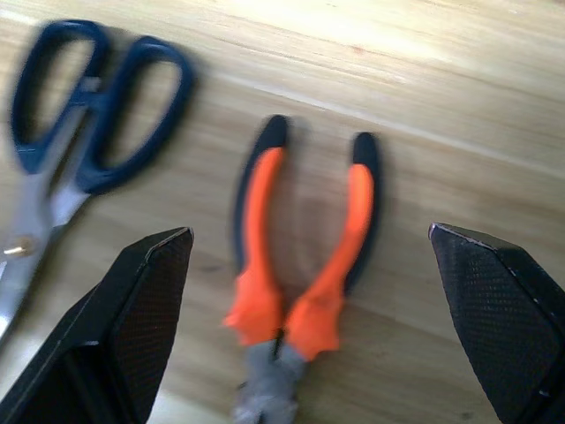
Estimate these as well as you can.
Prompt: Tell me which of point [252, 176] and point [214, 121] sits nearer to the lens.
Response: point [252, 176]

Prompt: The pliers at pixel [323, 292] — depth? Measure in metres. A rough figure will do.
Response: 0.13 meters

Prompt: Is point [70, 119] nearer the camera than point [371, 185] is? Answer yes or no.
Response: no

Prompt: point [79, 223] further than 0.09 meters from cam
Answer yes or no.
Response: yes

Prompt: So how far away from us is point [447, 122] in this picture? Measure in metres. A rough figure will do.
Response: 0.16 meters

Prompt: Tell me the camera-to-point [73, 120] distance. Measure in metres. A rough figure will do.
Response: 0.16 meters

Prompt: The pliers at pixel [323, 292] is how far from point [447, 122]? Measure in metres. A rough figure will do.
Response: 0.10 meters

